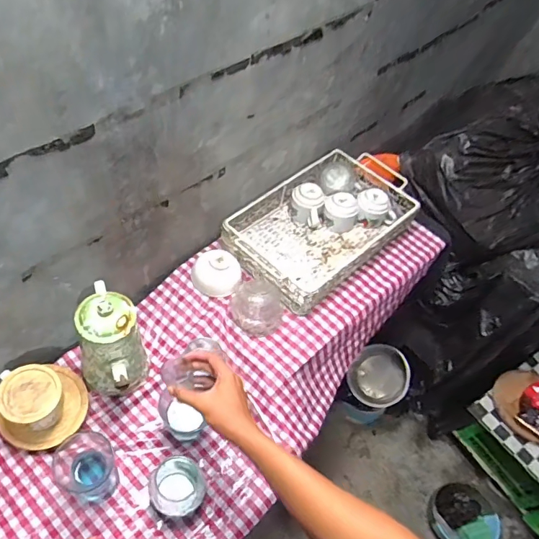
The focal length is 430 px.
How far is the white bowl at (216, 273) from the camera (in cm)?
93.7
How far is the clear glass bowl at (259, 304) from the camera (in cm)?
89.4
